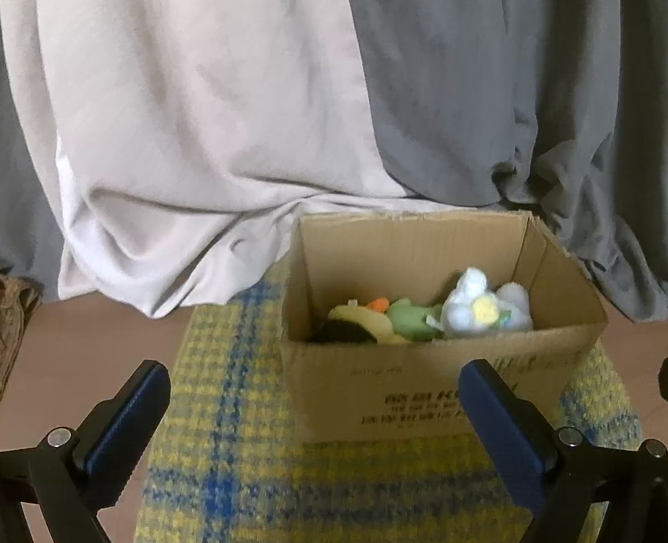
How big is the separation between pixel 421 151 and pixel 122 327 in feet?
1.567

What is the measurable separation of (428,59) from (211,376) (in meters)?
0.433

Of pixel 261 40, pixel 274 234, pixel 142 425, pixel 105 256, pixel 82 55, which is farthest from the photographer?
pixel 274 234

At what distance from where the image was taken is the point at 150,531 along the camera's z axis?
0.726ft

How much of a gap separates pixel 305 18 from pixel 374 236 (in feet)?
0.874

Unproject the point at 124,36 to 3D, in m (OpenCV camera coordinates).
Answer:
(-0.195, -0.222, 0.238)

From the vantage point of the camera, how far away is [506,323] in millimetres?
277

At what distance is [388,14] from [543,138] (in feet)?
0.909

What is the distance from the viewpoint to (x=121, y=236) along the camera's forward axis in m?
0.373

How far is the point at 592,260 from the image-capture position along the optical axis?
432mm

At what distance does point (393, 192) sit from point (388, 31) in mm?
236

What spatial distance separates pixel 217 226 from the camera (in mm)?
440

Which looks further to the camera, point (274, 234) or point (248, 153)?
point (274, 234)

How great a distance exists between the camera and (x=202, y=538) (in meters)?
0.225

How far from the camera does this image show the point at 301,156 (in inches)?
16.22

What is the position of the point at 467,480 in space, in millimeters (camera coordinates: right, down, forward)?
(120, 186, 261)

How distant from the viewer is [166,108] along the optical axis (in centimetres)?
31.4

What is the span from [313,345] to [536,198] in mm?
466

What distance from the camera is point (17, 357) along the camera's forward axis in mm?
370

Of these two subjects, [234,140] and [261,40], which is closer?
[261,40]

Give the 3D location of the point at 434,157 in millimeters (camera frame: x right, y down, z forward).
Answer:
(138, -154, 453)

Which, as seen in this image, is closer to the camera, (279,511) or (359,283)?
(279,511)

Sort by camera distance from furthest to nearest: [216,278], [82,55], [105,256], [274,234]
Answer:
[274,234], [216,278], [105,256], [82,55]
